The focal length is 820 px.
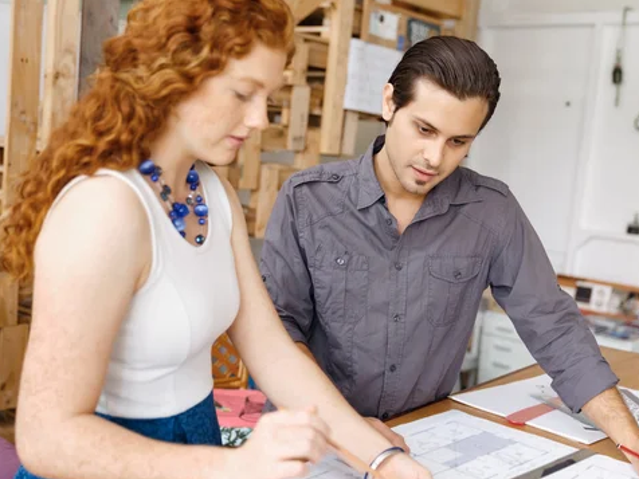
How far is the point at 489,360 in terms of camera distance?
4654 mm

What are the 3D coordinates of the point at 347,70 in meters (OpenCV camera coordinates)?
(0.14, -0.84, 4.08)

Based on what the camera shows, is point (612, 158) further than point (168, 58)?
Yes

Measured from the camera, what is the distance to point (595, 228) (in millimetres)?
4674

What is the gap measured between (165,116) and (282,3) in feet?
0.75

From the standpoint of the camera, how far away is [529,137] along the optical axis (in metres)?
4.97

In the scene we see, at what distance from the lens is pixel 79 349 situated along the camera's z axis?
3.15 ft

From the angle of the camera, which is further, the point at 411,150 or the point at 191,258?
the point at 411,150

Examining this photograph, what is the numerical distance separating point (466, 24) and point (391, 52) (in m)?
0.85

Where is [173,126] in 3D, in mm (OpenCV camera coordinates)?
(-202, -156, 1137)

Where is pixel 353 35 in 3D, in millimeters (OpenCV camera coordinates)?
(181, -1078, 4332)

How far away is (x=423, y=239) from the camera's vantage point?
1.86 meters

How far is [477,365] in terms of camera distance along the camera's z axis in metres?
4.74

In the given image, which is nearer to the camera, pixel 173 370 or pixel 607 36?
pixel 173 370

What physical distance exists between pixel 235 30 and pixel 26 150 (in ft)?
7.95

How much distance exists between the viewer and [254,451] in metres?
0.96

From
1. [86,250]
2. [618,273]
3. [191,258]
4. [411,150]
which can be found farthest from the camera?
[618,273]

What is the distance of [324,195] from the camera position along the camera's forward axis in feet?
6.26

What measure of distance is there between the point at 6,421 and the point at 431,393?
221 centimetres

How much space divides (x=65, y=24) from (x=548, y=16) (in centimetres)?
289

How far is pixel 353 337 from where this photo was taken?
1.85 meters

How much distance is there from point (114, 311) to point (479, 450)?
0.81 m

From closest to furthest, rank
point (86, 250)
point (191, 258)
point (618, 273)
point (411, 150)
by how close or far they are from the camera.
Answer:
point (86, 250)
point (191, 258)
point (411, 150)
point (618, 273)
